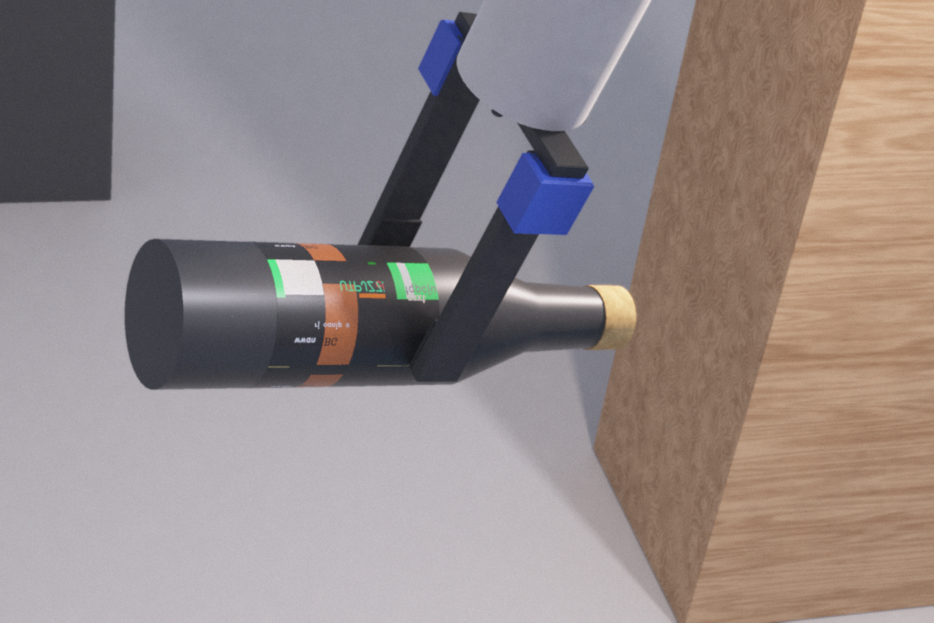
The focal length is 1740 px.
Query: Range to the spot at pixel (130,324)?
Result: 0.71m
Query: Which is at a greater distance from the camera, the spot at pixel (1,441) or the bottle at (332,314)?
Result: the spot at pixel (1,441)
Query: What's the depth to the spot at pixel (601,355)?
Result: 2.29m
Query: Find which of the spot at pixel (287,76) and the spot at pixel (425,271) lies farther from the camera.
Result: the spot at pixel (287,76)
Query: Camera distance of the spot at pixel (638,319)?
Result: 1.96m
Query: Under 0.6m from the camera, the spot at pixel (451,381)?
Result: nope
